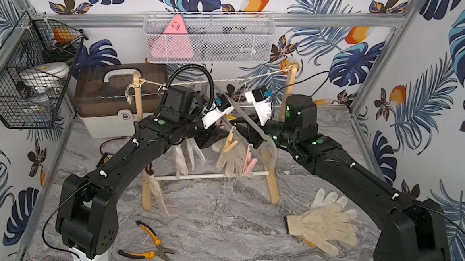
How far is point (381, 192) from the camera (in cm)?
50.3
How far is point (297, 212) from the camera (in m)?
0.946
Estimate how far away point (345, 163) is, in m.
0.576
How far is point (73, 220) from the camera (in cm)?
51.3
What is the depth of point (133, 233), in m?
0.904
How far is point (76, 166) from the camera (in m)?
1.060
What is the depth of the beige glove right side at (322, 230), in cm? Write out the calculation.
Real size ≈ 13.1 cm
Edges: (315, 208), (328, 252)
Size in the image = √((328 - 315)² + (252 - 208)²) = 46 px
Focal length ≈ 300 px
Distance = focal length · real size / size in the image = 300 · 13.1 / 46 = 85.4 cm
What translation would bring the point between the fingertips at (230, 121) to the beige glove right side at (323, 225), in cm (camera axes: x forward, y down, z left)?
9.6, 31.1, -29.5
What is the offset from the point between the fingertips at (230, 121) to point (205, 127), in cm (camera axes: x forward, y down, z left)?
-4.5, 1.7, 6.9
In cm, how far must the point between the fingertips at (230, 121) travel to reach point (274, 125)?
13.2
